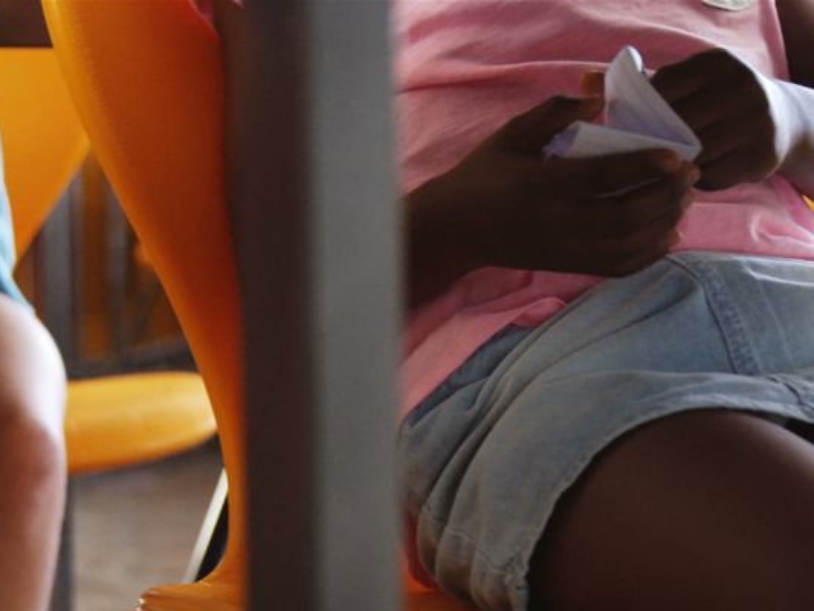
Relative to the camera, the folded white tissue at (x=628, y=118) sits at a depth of 119.1cm.
